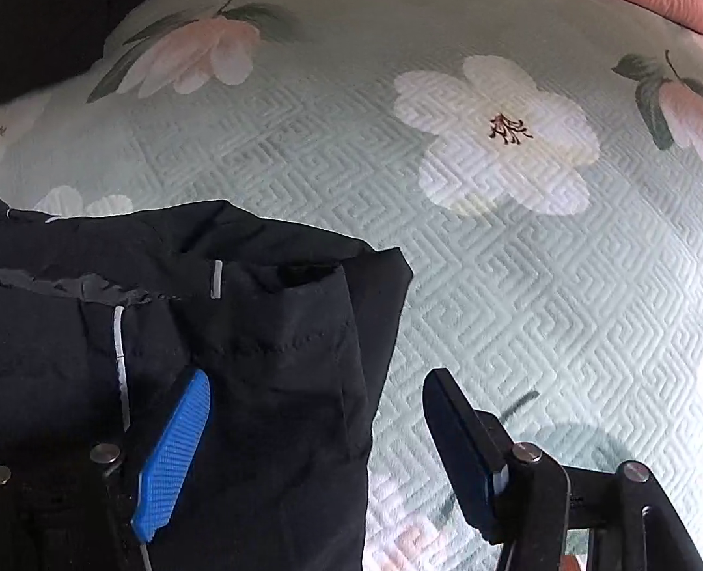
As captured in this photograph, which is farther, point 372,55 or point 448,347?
point 372,55

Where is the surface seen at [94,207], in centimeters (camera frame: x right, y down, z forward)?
(-25.0, -7.6, 33.0)

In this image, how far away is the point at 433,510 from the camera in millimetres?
217

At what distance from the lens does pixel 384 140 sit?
355 mm

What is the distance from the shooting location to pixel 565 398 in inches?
10.21

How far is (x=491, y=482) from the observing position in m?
0.07

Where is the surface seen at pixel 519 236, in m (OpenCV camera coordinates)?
(0.139, -0.039, 0.311)

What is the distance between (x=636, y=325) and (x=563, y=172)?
15.9 centimetres

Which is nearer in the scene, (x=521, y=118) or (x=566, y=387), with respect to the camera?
(x=566, y=387)

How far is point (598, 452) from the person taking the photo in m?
0.24

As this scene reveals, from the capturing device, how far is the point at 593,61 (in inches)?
15.92

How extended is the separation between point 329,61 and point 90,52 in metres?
0.35

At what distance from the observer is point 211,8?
0.47m

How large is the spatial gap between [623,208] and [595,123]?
114mm

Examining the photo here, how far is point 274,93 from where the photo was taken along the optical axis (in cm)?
37.5

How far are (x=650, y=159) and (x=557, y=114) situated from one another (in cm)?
12.7

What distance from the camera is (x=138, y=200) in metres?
0.33

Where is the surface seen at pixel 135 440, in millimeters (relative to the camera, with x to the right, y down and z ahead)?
(-49, 37, 78)

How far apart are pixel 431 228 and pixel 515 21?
37.3 cm

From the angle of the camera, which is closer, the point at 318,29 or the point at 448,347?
the point at 448,347

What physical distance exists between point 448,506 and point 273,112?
36.7 centimetres
